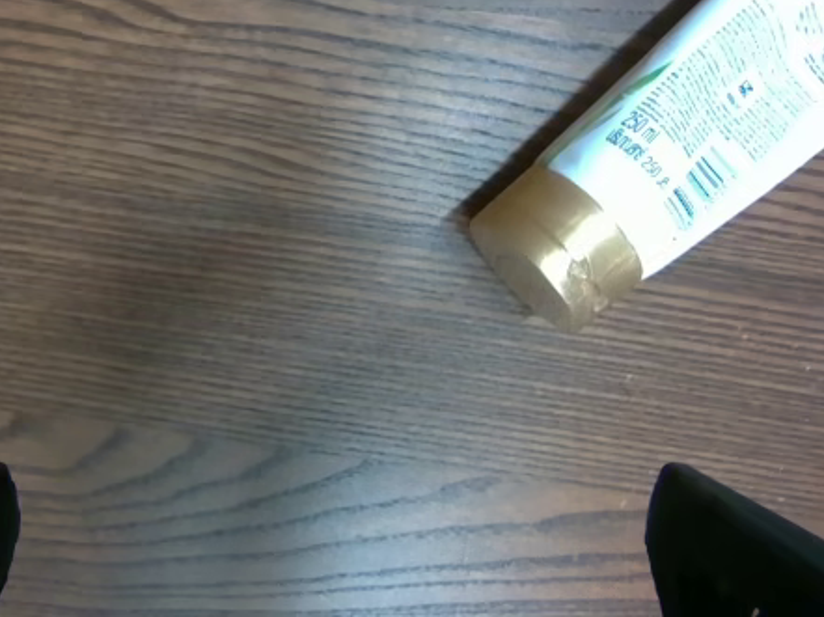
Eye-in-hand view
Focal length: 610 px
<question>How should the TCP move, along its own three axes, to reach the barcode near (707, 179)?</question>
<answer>110 millimeters right, 23 millimeters up, 96 millimeters forward</answer>
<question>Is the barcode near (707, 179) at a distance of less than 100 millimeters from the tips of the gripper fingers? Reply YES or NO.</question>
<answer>NO</answer>
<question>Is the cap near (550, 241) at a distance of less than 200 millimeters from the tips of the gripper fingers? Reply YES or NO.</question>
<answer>YES</answer>
